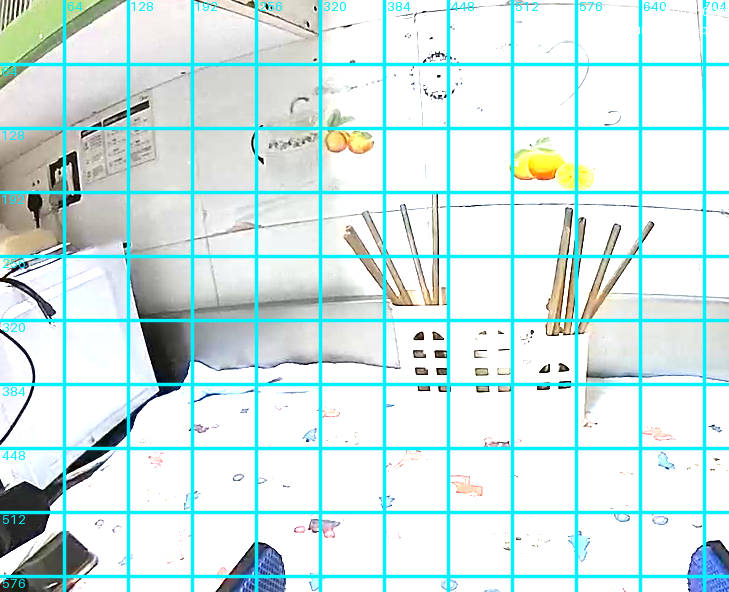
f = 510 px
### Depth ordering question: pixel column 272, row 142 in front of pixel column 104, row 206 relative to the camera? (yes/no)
Yes.

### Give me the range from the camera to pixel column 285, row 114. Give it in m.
Around 0.646 meters.

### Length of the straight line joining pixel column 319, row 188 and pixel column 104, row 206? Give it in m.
Around 0.406 meters.

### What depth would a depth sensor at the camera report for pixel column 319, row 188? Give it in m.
Around 0.659 meters.

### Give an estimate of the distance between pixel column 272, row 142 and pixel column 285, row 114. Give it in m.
Around 0.041 meters.

